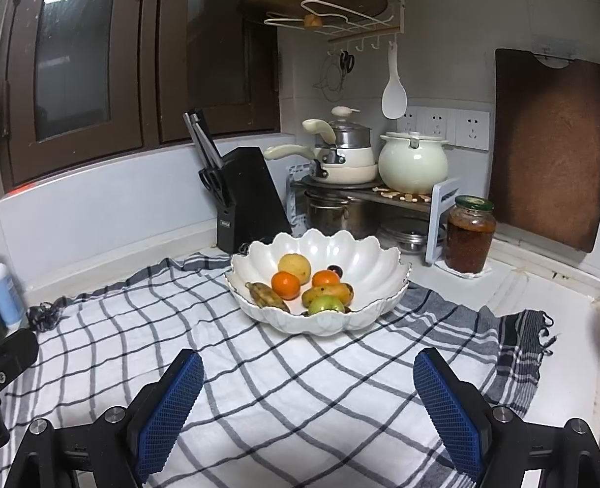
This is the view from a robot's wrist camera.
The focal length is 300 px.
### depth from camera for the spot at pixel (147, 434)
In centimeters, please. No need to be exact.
6cm

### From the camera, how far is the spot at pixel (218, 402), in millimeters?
302mm

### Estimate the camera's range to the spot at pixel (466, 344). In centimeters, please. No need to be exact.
36cm

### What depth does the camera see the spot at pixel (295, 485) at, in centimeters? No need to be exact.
21cm

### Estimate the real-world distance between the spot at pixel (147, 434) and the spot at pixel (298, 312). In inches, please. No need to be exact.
16in

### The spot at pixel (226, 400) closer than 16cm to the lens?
no

